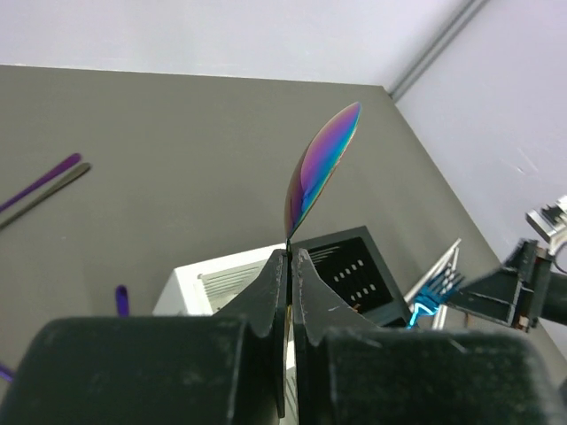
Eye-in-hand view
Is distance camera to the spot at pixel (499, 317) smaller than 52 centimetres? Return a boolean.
True
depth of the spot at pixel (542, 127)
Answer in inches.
About 25.5 inches
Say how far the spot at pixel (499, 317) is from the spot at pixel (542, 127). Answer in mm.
About 449 millimetres
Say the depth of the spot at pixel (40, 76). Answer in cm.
About 45.2 centimetres
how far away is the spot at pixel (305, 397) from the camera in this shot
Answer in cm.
About 6.2 centimetres
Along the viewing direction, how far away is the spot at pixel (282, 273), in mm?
About 112 millimetres
